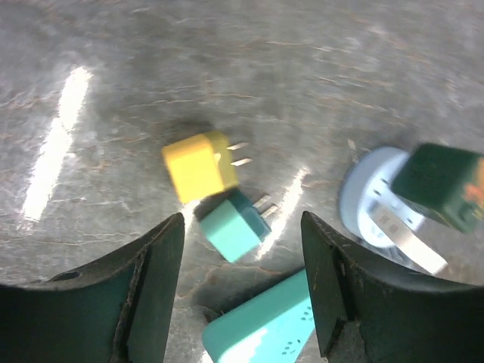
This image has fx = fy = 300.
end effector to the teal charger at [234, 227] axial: 4.0 centimeters.
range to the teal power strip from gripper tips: 15.9 centimeters.
